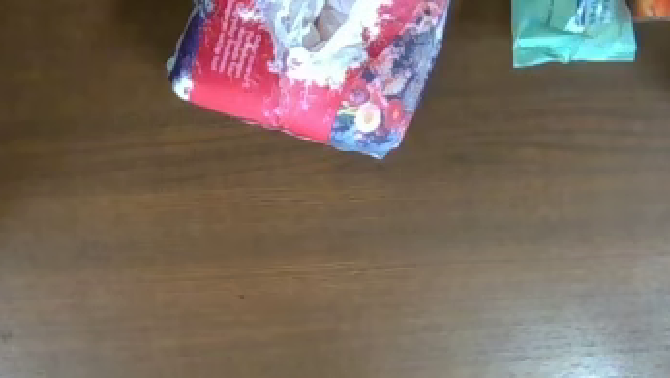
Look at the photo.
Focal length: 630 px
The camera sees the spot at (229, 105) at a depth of 32.0 cm.
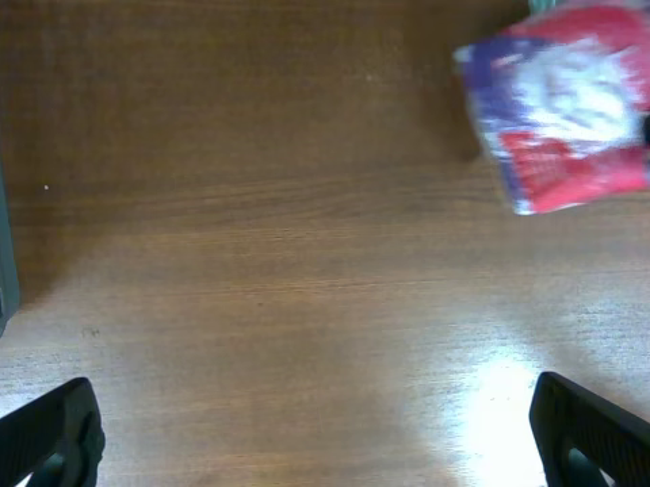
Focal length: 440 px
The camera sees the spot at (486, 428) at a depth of 43.9 cm.
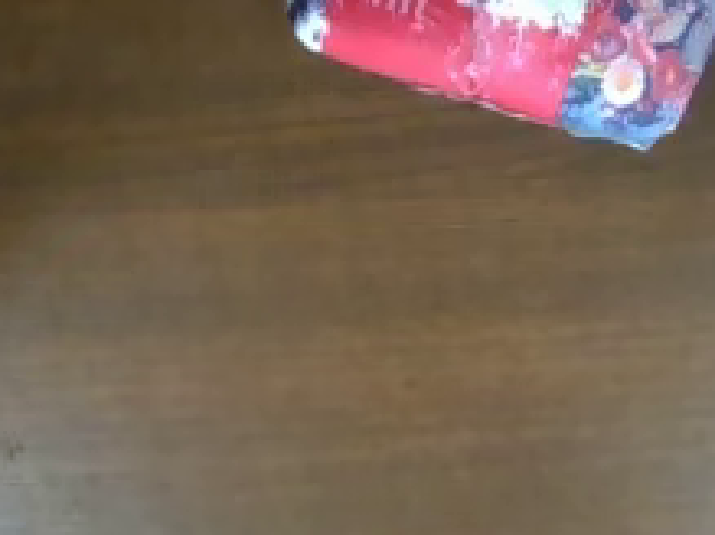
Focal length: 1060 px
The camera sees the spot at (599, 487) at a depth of 39.8 cm.
